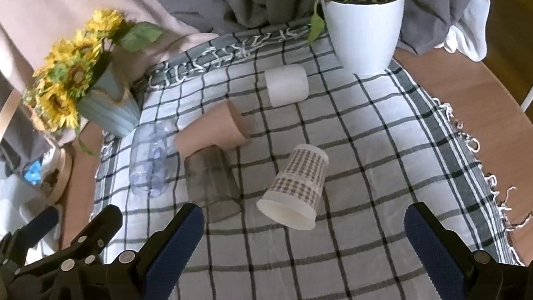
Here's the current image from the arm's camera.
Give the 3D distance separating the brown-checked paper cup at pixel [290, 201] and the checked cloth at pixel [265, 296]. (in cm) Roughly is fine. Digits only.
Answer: 14
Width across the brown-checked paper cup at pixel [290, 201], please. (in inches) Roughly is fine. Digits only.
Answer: 2
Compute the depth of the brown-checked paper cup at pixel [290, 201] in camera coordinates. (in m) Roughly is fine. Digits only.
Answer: 0.26
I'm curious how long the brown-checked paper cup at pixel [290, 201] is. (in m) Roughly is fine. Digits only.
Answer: 0.11
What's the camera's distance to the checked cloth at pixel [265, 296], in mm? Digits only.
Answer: 259
